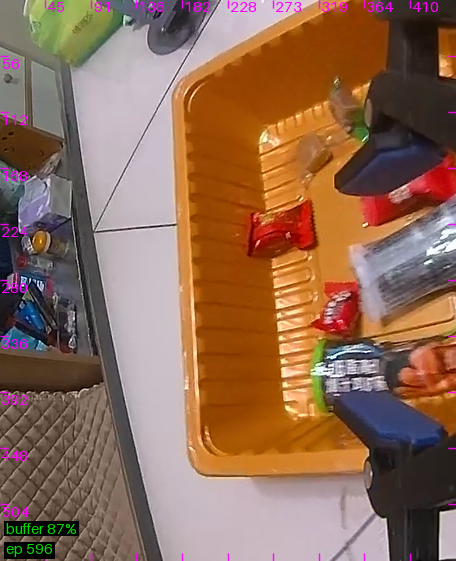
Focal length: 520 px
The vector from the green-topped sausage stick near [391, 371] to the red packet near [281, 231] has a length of 0.122 meters.
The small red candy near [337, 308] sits 0.303 meters from the camera.
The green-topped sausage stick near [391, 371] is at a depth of 0.268 meters.
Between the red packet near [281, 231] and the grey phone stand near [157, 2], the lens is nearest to the red packet.
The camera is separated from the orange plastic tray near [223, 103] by 0.370 meters.
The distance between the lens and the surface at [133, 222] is 0.483 meters.
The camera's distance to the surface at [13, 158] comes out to 1.195 meters.
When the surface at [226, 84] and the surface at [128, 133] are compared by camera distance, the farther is the surface at [128, 133].
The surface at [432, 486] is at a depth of 0.075 meters.
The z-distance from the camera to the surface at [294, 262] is 0.353 meters.
